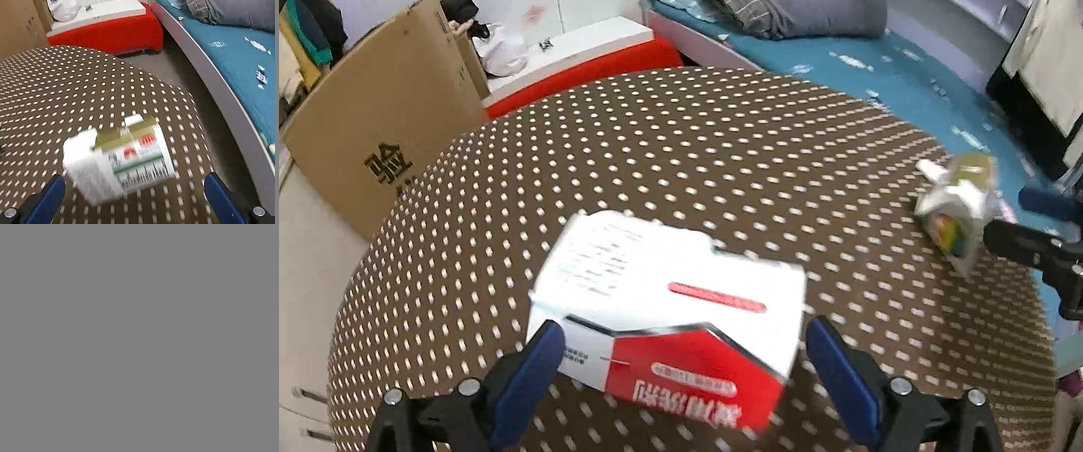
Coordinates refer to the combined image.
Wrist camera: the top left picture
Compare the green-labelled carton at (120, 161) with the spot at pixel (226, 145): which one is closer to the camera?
The green-labelled carton at (120, 161).
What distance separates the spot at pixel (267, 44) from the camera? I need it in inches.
I'd say 30.8 in.
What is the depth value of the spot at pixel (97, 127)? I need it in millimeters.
Approximately 181 mm.
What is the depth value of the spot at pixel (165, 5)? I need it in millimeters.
Roughly 1033 mm from the viewpoint.
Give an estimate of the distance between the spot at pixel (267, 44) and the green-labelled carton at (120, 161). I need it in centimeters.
Somewhere around 110.7 cm.
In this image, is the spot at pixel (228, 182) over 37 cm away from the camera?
Yes.
